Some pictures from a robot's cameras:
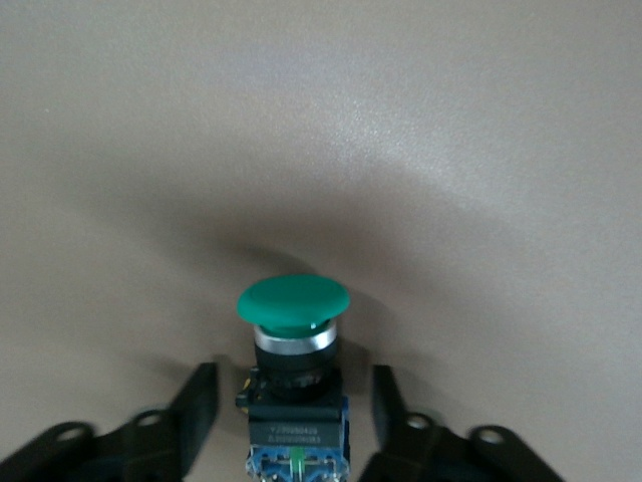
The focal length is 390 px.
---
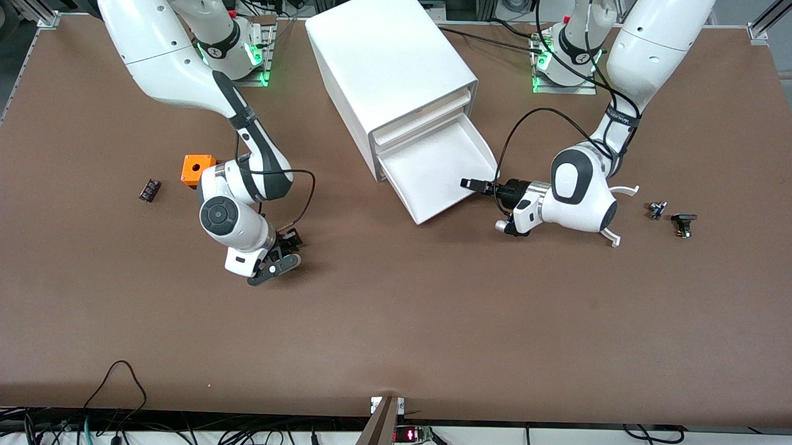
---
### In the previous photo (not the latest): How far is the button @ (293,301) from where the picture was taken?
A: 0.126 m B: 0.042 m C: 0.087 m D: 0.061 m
A

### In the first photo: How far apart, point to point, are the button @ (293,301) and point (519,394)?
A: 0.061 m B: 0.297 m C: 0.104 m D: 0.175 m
C

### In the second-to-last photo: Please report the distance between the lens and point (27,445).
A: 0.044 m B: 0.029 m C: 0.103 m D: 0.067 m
C

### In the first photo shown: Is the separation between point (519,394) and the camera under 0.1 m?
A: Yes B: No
B

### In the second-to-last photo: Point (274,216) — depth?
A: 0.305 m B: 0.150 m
B

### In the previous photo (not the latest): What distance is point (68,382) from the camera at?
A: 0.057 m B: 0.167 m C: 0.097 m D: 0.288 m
B

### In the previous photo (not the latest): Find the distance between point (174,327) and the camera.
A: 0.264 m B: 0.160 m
B

